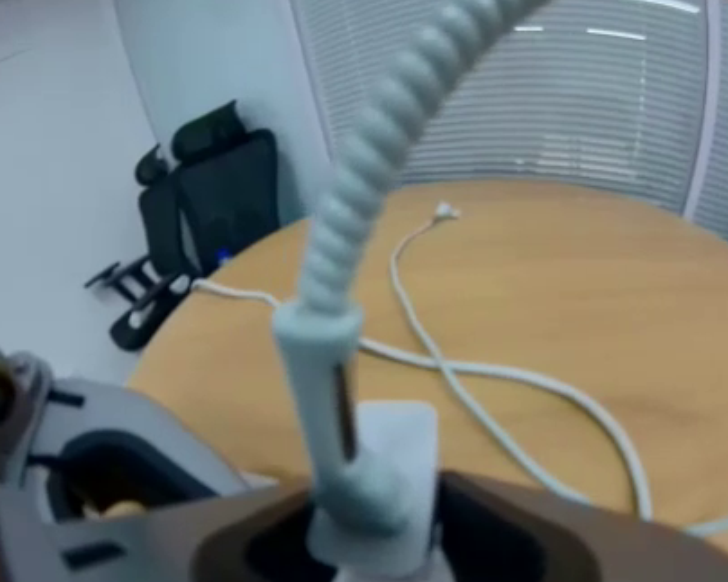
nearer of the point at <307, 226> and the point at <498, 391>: The point at <498, 391>.
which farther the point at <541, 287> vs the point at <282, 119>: The point at <282, 119>.
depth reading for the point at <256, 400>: 20.5 centimetres.
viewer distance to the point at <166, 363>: 28.9 centimetres.
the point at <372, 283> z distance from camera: 31.6 centimetres.
